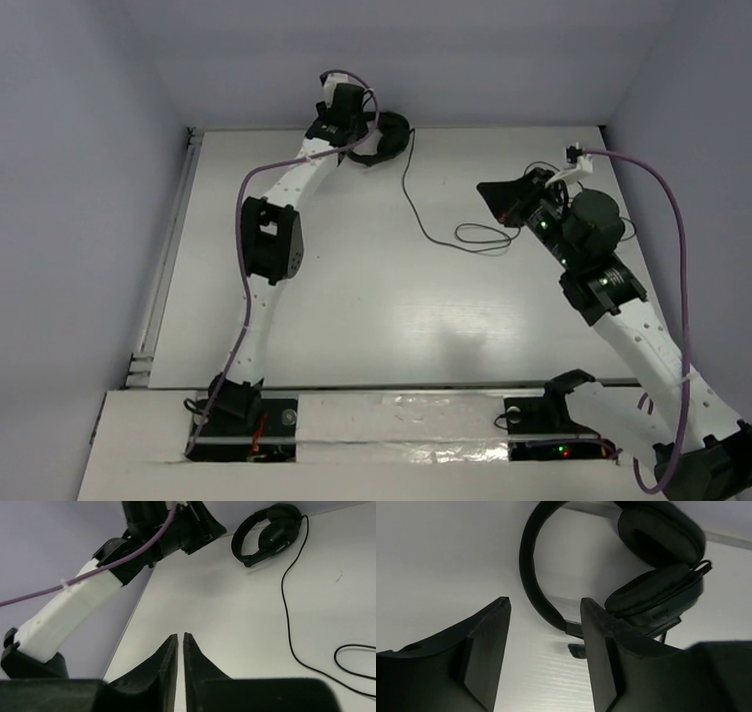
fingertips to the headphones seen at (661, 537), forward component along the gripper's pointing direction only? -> 0.083 metres
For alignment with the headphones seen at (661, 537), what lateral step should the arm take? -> Right 0.104 metres
